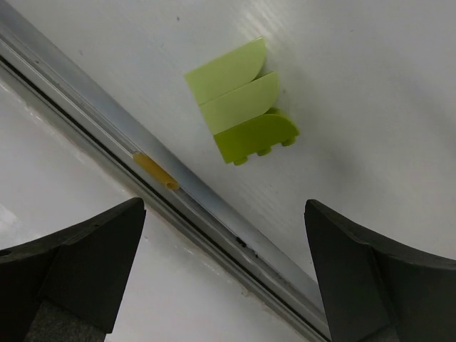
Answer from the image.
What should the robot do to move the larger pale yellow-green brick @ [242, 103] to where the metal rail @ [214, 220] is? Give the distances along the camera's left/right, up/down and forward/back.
Left: 2.1 centimeters / down: 7.8 centimeters / forward: 6.5 centimeters.

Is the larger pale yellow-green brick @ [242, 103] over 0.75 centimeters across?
Yes.

